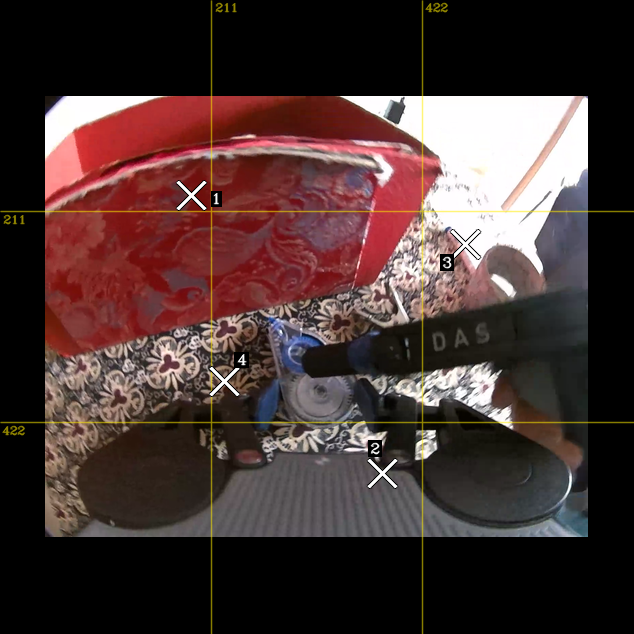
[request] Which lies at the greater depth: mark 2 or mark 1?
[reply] mark 1
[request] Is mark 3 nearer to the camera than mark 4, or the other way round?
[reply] mark 4
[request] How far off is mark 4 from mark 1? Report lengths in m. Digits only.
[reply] 0.119
